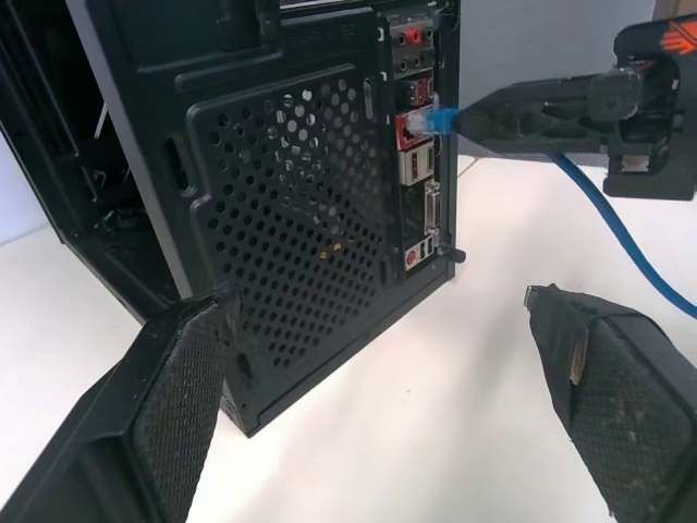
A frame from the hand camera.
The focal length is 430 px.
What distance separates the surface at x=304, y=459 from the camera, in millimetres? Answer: The camera is 210 millimetres from the surface at x=304, y=459.
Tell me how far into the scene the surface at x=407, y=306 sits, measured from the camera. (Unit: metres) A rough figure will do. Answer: Maybe 0.29 metres.
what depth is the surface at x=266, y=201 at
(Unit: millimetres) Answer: That's 187 millimetres.
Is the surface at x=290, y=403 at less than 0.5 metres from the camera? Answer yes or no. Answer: Yes
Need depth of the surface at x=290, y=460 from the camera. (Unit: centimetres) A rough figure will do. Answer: 21 centimetres from the camera.
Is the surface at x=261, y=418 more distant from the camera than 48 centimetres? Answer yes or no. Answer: No
